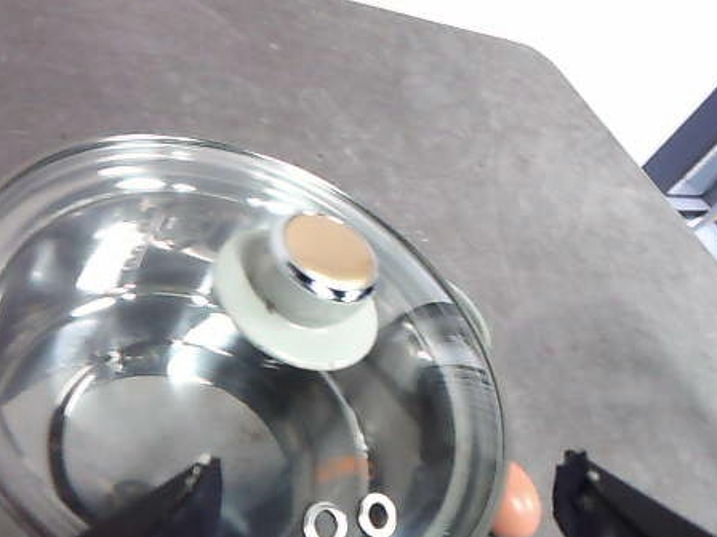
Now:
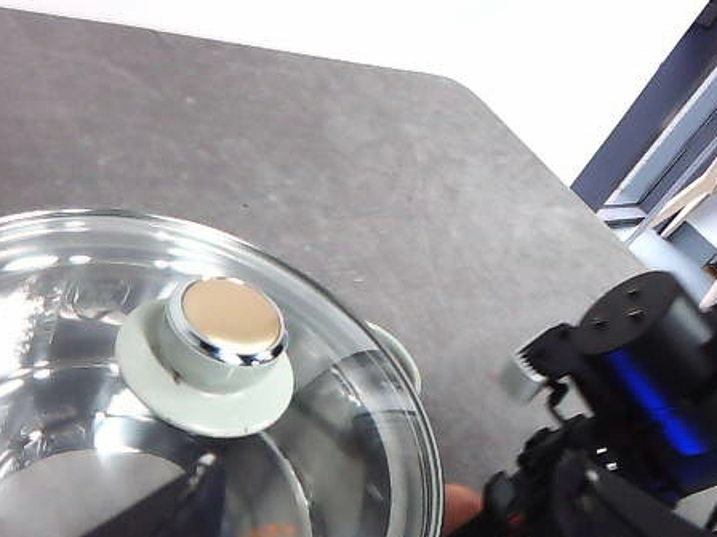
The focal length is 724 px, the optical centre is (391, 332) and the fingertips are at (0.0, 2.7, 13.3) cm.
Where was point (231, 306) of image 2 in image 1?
[329, 242]
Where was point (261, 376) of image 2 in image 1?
[348, 314]
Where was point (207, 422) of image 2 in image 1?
[293, 352]
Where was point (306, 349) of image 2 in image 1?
[380, 296]
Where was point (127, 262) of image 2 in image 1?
[223, 197]
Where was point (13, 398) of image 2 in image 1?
[99, 316]
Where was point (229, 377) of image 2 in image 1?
[319, 312]
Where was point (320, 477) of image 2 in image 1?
[381, 426]
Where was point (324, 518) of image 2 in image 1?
[384, 464]
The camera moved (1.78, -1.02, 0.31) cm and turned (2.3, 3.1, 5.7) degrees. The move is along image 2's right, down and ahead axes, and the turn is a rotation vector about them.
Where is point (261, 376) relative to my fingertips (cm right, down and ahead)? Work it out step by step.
Same point in image 1: (348, 314)
Lens distortion: small
Without the rotation = (348, 314) rotated by (-2.3, -3.1, -5.7) degrees = (308, 349)
Shift in x = 308 − 261 = 47 px
Pixels from centre = 308 − 391 = -83 px
Depth = (focal length × move right − pixels from centre × move ahead) / shift = (724 × 1.78 − (-83) × 0.31) / 47 = (1288.72 − (-25.73)) / 47 = 1314.45 / 47 = 28.0 cm
Right of the camera = (x − centre x) × depth / focal length = (261 − 391) × 28.0 / 724 = -5.0 cm
Down from the camera = (y − centre y) × depth / focal length = (376 − 332) × 28.0 / 724 = 1.7 cm
Offset = (right, down, depth) − fingertips = (-5.0, 1.7, 28.0) − (0.0, 2.7, 13.3) = (-5.0, -1.0, 14.7) cm
Is that point where the fingertips would close? no
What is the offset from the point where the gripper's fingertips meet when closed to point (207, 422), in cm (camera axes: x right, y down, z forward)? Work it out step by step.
Same point in image 1: (293, 352)
Lens distortion: small
Without the rotation = (293, 352) rotated by (-2.3, -3.1, -5.7) degrees = (257, 393)
Shift in x = 257 − 207 = 50 px
Pixels from centre = 257 − 391 = -134 px
Depth = (focal length × move right − pixels from centre × move ahead) / shift = (724 × 1.78 − (-134) × 0.31) / 50 = (1288.72 − (-41.54)) / 50 = 1330.26 / 50 = 26.6 cm
Right of the camera = (x − centre x) × depth / focal length = (207 − 391) × 26.6 / 724 = -6.8 cm
Down from the camera = (y − centre y) × depth / focal length = (422 − 332) × 26.6 / 724 = 3.3 cm
Offset = (right, down, depth) − fingertips = (-6.8, 3.3, 26.6) − (0.0, 2.7, 13.3) = (-6.8, 0.6, 13.3) cm
Is that point where the fingertips would close? no
